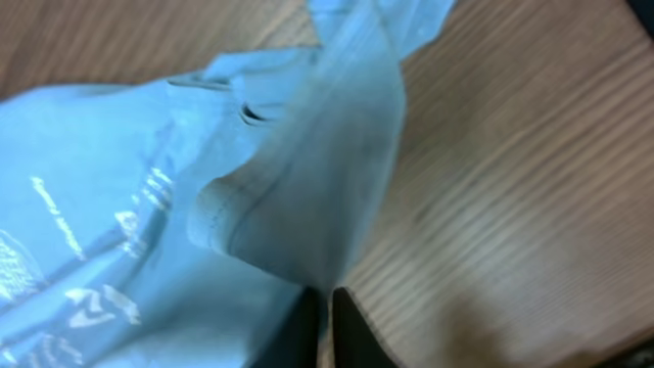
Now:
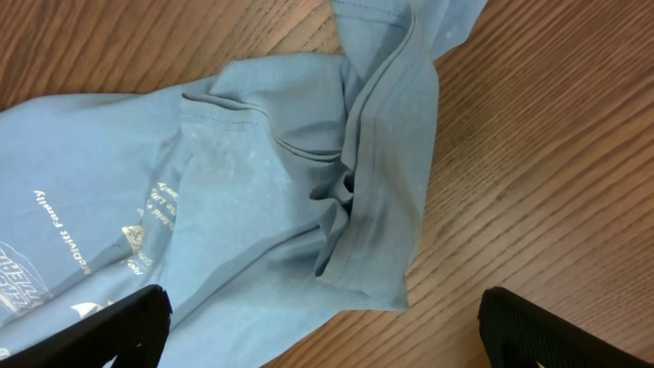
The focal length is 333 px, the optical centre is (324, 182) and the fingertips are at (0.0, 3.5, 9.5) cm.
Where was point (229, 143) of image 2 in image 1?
[213, 124]
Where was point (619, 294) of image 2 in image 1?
[583, 275]
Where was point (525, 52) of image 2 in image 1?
[490, 49]
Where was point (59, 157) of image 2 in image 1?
[58, 145]
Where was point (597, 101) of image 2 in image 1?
[555, 94]
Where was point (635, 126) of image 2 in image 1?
[590, 116]
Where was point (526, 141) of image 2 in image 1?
[493, 131]
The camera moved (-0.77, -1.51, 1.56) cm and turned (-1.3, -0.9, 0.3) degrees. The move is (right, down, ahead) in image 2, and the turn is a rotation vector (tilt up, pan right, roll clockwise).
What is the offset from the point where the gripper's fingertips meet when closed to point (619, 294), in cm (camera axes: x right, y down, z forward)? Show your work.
Match in image 1: (583, 275)
Lens distortion: small
Corrected for the turn = (583, 275) rotated by (1.3, 0.9, -0.3) degrees = (590, 267)
Parallax in x = 590 − 619 = -29 px
Pixels from centre = 590 − 324 = 266 px
Depth = (focal length × move right − pixels from centre × move ahead) ÷ parallax = (333 × (-0.77) − 266 × 1.56) ÷ (-29) = (-256.41 − 414.96) ÷ (-29) = -671.37 ÷ (-29) = 23.2 cm
Right of the camera ≈ 20.9 cm
Down from the camera ≈ 7.9 cm
Offset = (right, down, depth) − fingertips = (20.9, 7.9, 23.2) − (0.0, 3.5, 9.5) = (20.9, 4.4, 13.7) cm
Between the fingers? no
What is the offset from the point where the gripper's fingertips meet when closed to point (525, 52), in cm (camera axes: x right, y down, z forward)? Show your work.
Match in image 1: (490, 49)
Lens distortion: small
Corrected for the turn = (490, 49) rotated by (1.3, 0.9, -0.3) degrees = (497, 38)
Parallax in x = 497 − 525 = -28 px
Pixels from centre = 497 − 324 = 173 px
Depth = (focal length × move right − pixels from centre × move ahead) ÷ parallax = (333 × (-0.77) − 173 × 1.56) ÷ (-28) = (-256.41 − 269.88) ÷ (-28) = -526.29 ÷ (-28) = 18.8 cm
Right of the camera ≈ 11.5 cm
Down from the camera ≈ -7.4 cm
Offset = (right, down, depth) − fingertips = (11.5, -7.4, 18.8) − (0.0, 3.5, 9.5) = (11.5, -10.9, 9.3) cm
Between the fingers? no
